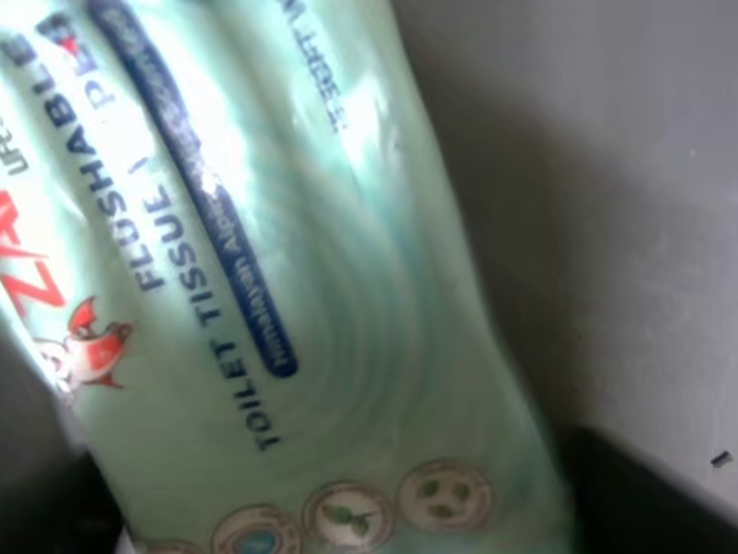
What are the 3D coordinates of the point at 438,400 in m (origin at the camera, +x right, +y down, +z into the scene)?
(0.010, 0.017, 0.071)

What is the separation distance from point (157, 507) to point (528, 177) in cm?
7.5

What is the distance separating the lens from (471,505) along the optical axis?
73 millimetres

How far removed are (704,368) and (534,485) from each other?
4.3 cm

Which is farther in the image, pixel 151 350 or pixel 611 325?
pixel 611 325

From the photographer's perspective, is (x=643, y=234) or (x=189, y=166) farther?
(x=643, y=234)

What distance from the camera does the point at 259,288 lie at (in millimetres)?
61

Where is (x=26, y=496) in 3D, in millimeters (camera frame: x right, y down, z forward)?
(-46, 30, 65)

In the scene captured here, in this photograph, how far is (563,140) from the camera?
0.082m

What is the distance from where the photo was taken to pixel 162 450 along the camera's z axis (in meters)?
0.066

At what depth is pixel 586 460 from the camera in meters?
0.083

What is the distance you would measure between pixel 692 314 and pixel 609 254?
1.9cm

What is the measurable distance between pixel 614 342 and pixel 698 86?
4.4cm

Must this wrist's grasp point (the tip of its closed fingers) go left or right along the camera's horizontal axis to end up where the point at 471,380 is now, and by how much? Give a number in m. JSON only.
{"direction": "right", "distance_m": 0.020}

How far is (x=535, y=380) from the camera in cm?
9.4

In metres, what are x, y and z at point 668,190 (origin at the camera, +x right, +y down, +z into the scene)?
(0.049, -0.014, 0.084)

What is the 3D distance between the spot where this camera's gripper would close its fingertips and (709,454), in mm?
70

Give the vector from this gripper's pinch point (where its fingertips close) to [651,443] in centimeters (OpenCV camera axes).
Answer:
(5.9, -0.2, 0.2)

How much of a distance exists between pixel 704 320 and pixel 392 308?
0.061 m

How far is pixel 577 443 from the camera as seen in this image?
0.290 ft

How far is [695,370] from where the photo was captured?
9.3 centimetres

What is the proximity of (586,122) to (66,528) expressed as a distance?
0.100 metres

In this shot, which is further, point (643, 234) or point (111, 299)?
point (643, 234)

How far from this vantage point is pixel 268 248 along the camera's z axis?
60 millimetres
